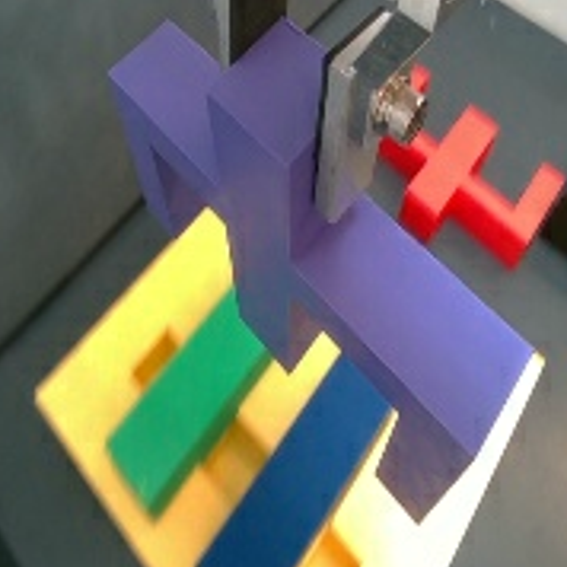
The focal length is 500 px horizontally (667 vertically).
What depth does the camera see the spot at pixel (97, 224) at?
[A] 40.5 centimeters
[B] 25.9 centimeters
A
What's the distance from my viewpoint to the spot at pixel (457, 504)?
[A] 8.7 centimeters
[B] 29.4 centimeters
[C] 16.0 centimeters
B
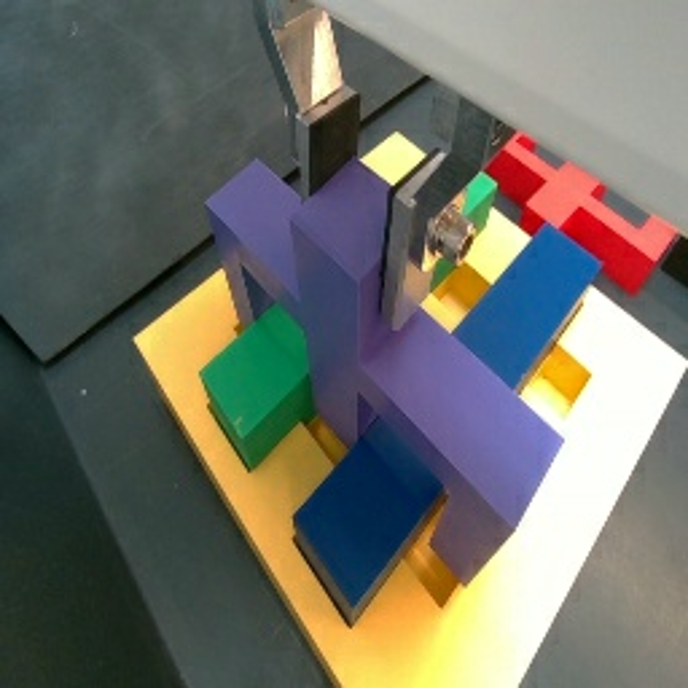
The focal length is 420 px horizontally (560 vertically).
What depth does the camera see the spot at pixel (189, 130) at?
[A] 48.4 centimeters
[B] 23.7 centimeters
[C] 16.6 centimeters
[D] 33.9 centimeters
D
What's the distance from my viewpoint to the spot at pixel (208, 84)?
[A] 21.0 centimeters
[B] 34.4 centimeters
B
